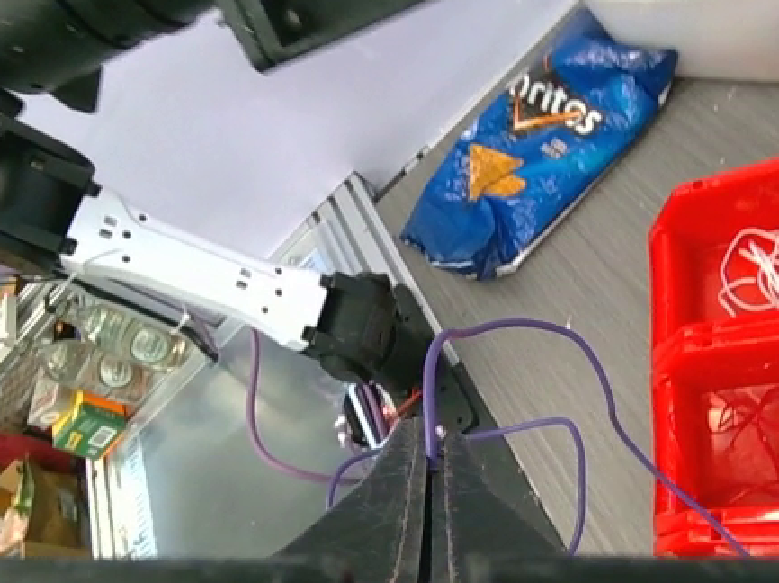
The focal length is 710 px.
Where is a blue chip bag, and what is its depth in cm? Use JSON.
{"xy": [542, 143], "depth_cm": 67.8}
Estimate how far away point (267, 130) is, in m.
0.804
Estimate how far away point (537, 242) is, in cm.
66.0
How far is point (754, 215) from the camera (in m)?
0.511
